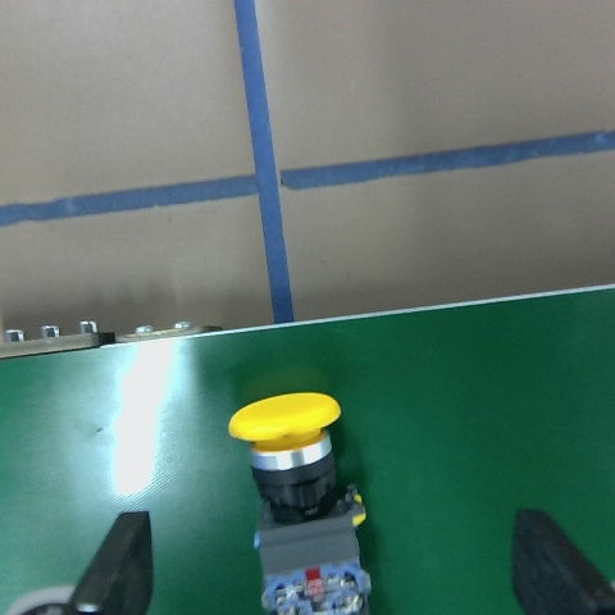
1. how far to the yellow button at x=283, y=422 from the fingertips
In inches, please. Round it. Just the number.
2
